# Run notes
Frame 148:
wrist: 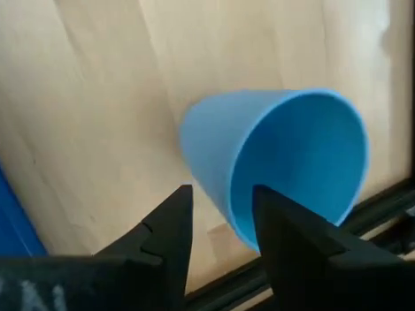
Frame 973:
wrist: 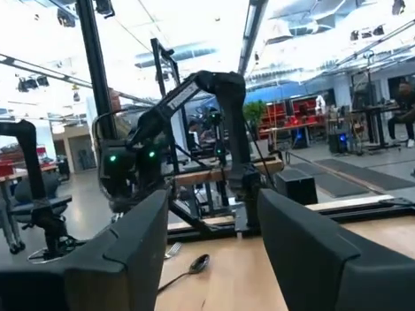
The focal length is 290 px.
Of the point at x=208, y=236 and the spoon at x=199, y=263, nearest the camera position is the spoon at x=199, y=263.
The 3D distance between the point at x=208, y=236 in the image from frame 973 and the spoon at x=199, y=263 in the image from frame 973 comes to 6.2 inches.
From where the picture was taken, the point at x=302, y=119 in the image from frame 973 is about 219.9 inches away.
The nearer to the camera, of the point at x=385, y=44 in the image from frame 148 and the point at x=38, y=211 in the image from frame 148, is the point at x=38, y=211 in the image from frame 148.
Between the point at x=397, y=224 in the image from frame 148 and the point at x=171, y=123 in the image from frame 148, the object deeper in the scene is the point at x=397, y=224 in the image from frame 148.
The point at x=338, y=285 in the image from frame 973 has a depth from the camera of 2.6 inches.
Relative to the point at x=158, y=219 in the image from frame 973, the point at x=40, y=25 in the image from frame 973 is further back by 143.3 inches.
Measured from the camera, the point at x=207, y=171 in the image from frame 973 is 85.4 inches away.
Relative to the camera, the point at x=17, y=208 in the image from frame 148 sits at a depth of 6.2 inches.
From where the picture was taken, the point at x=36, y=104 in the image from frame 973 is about 188.2 inches away.
